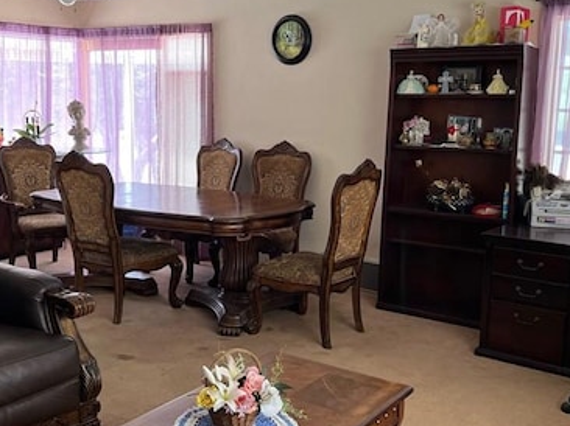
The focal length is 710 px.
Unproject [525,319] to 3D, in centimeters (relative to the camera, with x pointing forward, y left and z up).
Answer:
(395, -131, -58)

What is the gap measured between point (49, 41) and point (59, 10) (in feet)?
1.14

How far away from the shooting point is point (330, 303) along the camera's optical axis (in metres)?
5.07

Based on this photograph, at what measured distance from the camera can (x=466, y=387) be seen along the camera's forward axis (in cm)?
367

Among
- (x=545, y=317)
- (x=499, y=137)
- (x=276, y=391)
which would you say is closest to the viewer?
(x=276, y=391)

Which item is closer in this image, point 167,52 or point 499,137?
point 499,137

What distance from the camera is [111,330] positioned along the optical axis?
14.4 feet

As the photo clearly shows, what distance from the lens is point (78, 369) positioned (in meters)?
2.91

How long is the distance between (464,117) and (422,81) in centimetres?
37

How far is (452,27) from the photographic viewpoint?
185 inches

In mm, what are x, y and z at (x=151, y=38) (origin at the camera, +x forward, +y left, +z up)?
(6451, 1217, 1600)

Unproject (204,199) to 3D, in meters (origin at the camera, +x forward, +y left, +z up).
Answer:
(4.87, 0.55, 0.09)

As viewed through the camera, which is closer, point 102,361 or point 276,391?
point 276,391

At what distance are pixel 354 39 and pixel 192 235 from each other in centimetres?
199

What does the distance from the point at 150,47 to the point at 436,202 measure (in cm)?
318

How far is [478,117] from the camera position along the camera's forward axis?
15.7ft

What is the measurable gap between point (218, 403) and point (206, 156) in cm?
413

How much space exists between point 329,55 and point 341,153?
29.7 inches

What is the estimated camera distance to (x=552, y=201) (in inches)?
164

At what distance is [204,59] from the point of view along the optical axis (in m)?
6.11

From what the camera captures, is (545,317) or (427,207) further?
(427,207)

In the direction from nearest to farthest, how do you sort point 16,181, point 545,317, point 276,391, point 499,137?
1. point 276,391
2. point 545,317
3. point 499,137
4. point 16,181

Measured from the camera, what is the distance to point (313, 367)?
2.58m
